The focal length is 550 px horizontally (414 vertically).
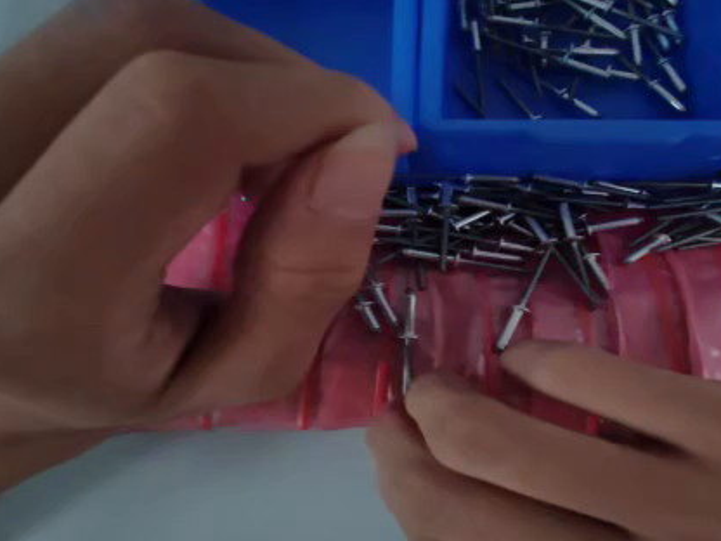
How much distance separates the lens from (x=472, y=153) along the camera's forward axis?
0.177 metres

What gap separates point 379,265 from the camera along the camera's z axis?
0.572ft

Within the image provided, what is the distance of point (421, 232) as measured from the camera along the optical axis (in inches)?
6.87

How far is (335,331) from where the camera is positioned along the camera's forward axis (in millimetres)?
162

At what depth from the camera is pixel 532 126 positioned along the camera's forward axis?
0.138 meters

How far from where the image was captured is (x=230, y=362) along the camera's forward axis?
3.79 inches

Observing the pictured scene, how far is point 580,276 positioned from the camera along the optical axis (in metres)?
0.160

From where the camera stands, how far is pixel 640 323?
151 millimetres

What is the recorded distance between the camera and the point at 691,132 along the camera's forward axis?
129 millimetres
